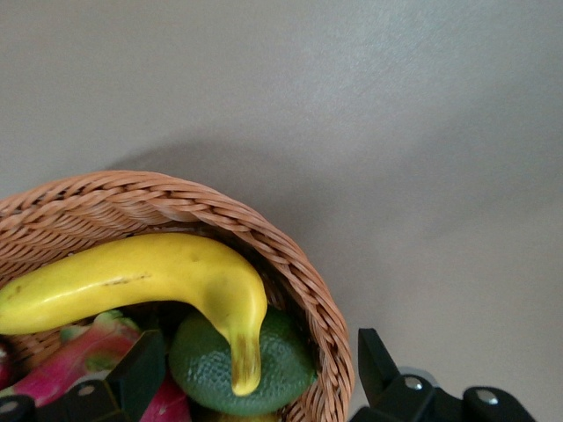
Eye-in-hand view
**Determine the left-right offset of the banana from the fingertips. A rough figure will do. Tell me briefly.**
I'd say 44mm to the left.

**What's the along-axis gap between the gripper tips and the banana? A rough figure will do. Tell me briefly.**
Around 26mm forward.

**Estimate the vertical offset, in the gripper frame, from the end-effector axis to the banana. A rough figure will do. Tell me briefly.**
27mm up in the wrist view.

